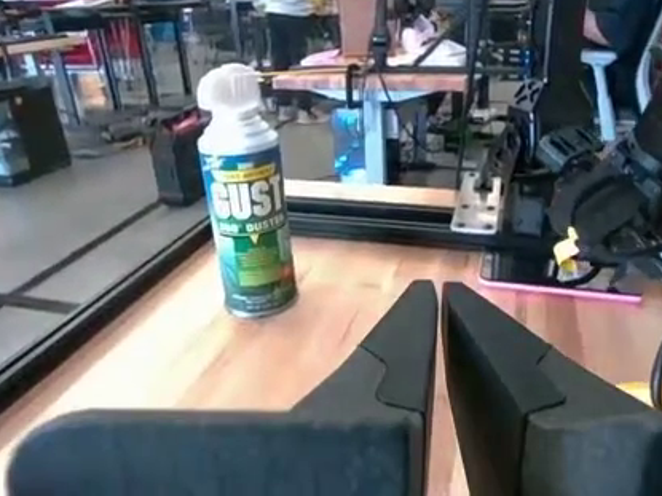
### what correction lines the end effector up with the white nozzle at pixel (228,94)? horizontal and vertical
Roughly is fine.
Needs 14 cm left and 1 cm up to point at the white nozzle at pixel (228,94).

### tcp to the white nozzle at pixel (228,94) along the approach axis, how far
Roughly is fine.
Close to 31 cm.

